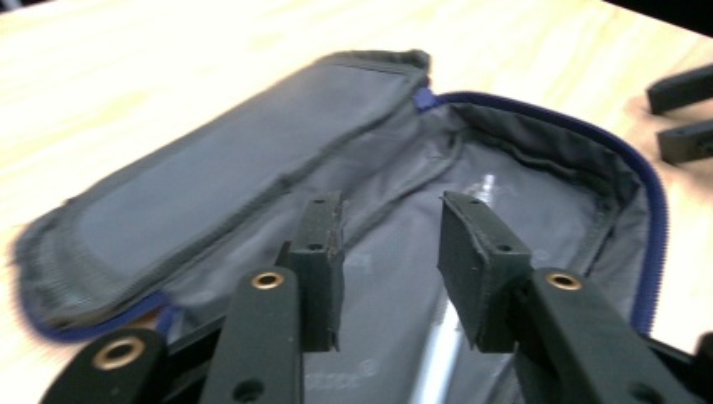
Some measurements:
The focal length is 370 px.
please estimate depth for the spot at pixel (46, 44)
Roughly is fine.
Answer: 28cm
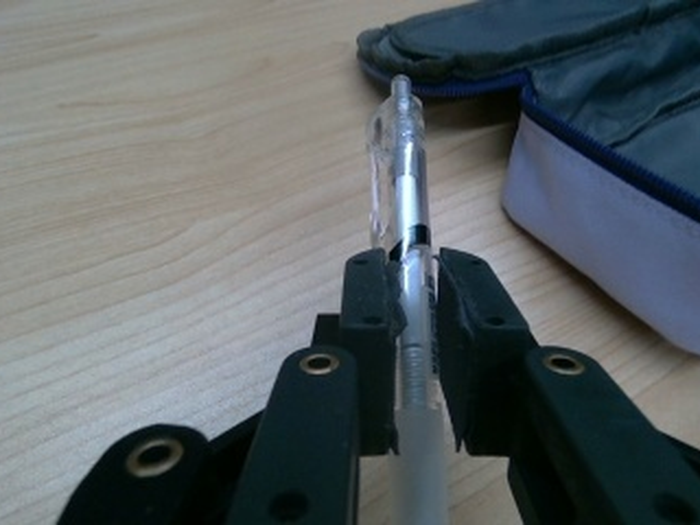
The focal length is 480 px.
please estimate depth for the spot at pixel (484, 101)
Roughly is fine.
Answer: 22cm
